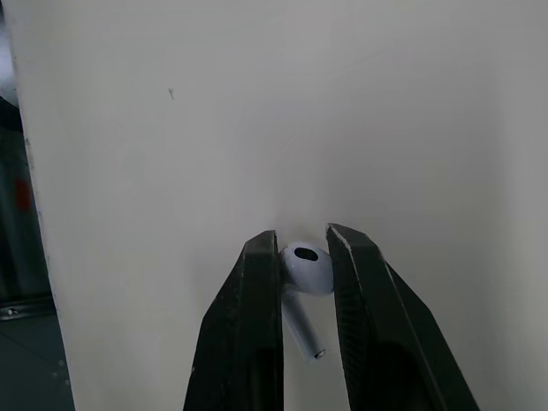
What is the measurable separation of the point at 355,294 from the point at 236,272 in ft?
0.09

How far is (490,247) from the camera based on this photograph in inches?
3.98

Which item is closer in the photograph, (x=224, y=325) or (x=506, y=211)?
(x=224, y=325)

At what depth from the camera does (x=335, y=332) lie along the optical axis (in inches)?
3.66

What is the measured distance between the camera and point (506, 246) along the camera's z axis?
10.1 centimetres

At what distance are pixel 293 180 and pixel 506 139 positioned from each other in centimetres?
6.4

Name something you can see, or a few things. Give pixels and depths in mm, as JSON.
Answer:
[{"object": "small white earbud", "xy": [307, 268], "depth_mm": 87}]

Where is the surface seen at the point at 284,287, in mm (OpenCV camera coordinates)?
(3, 21, 89)

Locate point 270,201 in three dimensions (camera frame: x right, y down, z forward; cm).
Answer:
(-0.1, -0.1, 10.8)

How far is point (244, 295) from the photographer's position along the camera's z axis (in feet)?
0.23

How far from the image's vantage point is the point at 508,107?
99mm

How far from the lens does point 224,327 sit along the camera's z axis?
0.07 metres

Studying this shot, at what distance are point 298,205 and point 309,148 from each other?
1.8 cm

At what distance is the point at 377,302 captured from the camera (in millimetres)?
65

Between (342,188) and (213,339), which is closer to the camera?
(213,339)

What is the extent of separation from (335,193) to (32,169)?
10.4 cm

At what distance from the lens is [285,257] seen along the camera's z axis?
8.9cm
